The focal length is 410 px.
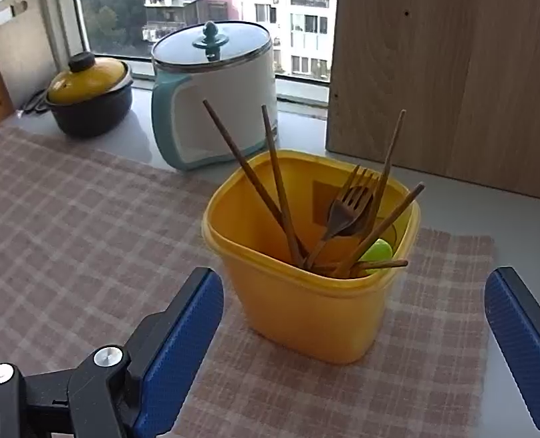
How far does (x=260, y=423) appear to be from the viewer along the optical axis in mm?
315

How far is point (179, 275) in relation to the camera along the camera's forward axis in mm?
435

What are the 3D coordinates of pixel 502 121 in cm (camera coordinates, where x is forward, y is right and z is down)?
(43.2, 28.1, -11.5)

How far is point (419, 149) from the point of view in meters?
0.506

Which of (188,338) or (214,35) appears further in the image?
(214,35)

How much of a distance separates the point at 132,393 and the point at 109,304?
366mm

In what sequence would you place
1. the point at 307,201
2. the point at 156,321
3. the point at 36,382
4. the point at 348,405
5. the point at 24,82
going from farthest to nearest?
the point at 24,82, the point at 307,201, the point at 348,405, the point at 156,321, the point at 36,382

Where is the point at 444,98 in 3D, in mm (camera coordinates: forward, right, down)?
(452, 211, -146)

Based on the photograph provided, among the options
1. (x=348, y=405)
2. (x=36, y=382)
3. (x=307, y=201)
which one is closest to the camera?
(x=36, y=382)

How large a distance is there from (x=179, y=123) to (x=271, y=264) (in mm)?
298

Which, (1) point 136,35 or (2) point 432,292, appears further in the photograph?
(1) point 136,35

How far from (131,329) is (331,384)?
0.657 feet

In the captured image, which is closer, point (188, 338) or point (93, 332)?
point (188, 338)

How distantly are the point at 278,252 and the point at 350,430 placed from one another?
0.588 ft

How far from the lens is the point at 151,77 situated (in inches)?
30.37

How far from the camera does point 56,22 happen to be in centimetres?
76.4

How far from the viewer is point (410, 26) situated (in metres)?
0.422

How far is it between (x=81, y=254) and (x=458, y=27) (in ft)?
1.706

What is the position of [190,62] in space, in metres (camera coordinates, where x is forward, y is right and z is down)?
(0.475, -0.104, -0.188)

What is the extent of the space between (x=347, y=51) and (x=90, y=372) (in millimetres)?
482

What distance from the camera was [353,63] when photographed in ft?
1.580

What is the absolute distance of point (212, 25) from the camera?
486mm

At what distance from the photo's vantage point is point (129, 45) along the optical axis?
798 mm
